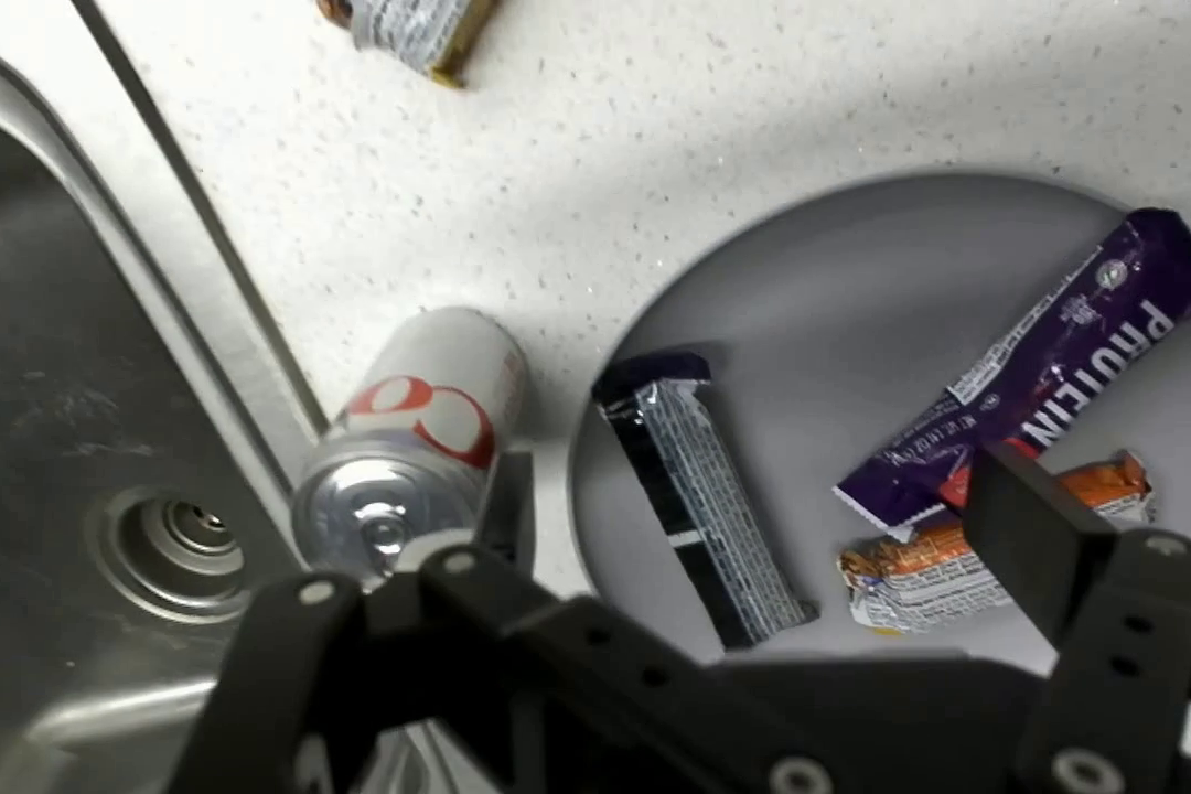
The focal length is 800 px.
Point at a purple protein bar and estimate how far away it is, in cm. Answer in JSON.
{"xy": [1148, 279], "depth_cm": 26.0}
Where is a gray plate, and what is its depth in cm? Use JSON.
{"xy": [844, 307], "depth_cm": 29.9}
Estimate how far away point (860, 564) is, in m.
0.336
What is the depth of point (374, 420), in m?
0.229
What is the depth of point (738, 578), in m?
0.339
